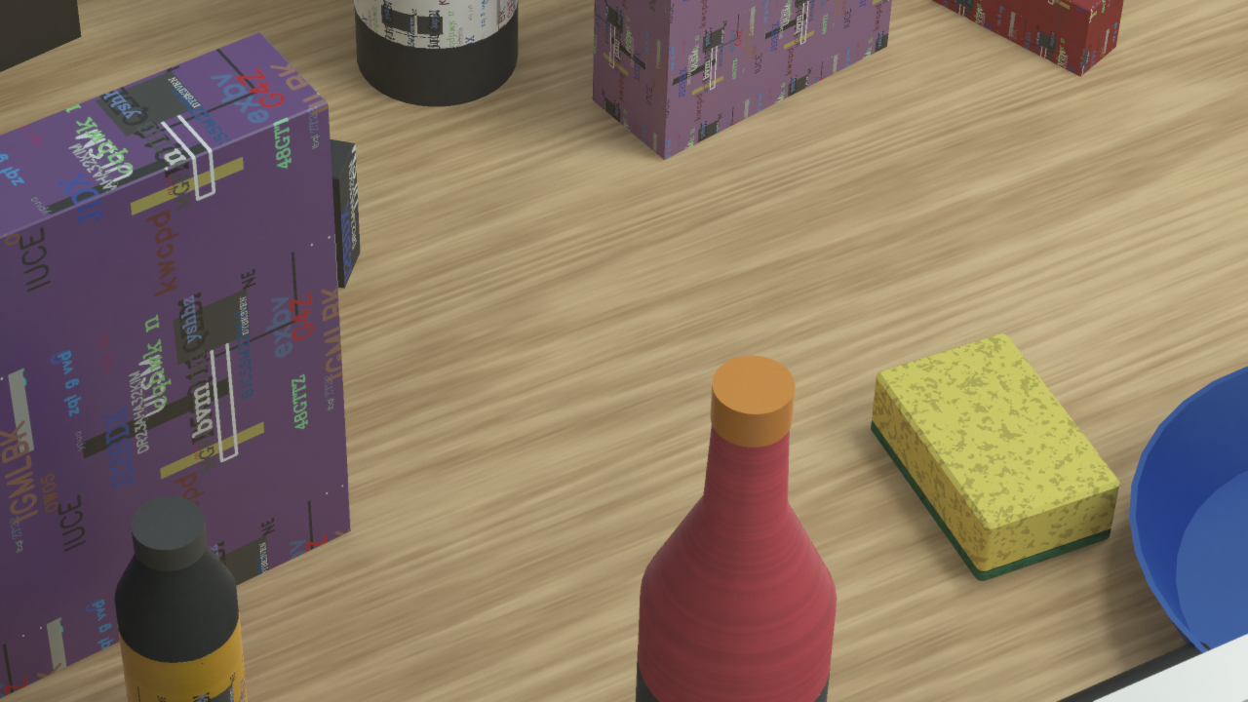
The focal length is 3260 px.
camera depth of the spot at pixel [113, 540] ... 1.43m
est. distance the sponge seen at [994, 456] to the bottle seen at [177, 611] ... 0.40m
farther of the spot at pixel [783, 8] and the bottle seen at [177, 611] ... the spot at pixel [783, 8]
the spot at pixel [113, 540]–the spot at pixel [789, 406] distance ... 0.39m
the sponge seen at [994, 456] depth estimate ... 1.52m
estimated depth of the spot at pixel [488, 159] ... 1.72m
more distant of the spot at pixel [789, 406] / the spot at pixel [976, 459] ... the spot at pixel [976, 459]
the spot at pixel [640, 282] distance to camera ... 1.65m
